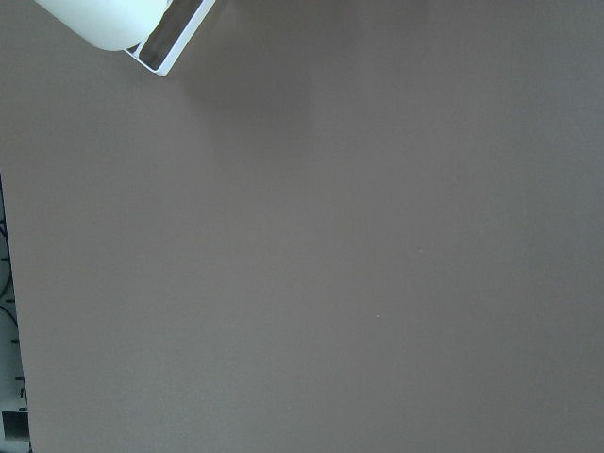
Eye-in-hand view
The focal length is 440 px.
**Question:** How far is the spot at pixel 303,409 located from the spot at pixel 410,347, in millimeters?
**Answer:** ~109 mm

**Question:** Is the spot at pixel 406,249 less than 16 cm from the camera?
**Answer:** no

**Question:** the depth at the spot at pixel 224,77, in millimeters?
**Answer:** Somewhere near 373 mm.

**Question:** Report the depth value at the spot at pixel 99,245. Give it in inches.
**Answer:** Depth: 15.9 in.

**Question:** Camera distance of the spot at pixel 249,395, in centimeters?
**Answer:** Approximately 39.4 cm.

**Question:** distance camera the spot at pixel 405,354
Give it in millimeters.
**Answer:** Estimated at 370 mm.

